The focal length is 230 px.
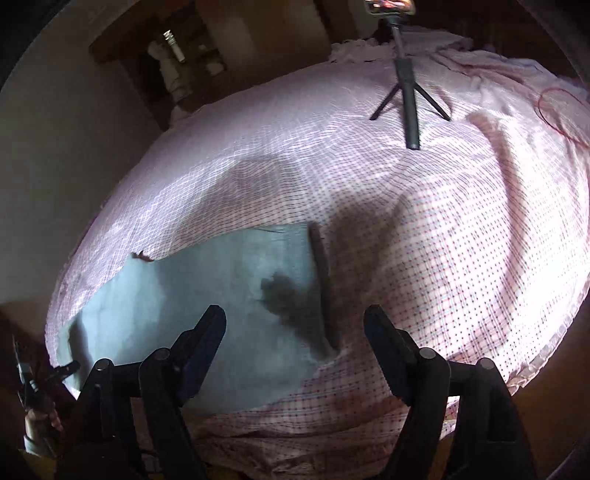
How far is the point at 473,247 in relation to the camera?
5.83 inches

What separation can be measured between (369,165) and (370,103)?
9.56 inches

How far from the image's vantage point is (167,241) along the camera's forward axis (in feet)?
1.012

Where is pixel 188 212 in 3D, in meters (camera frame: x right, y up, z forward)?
(-0.174, 0.059, 0.336)

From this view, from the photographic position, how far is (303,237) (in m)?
0.219

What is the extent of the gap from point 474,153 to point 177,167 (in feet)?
2.035

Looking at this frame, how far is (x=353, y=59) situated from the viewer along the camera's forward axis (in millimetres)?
856

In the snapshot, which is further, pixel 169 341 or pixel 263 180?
pixel 263 180

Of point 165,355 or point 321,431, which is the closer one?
point 165,355

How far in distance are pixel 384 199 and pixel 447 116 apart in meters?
0.237

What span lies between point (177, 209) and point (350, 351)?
1.163 feet

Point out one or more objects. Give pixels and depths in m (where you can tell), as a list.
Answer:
- red cord (540, 112)
- pants (221, 288): 0.218 m
- bed sheet (443, 240)
- tripod (409, 92): 0.229 m

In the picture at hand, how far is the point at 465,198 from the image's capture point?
0.173m

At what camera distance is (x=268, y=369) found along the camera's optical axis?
160 mm

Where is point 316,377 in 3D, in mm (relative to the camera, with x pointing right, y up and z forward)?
(15, -94, 147)

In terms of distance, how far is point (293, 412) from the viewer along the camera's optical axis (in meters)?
0.137

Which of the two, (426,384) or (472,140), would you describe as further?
(472,140)

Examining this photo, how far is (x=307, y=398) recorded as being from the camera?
5.51 inches
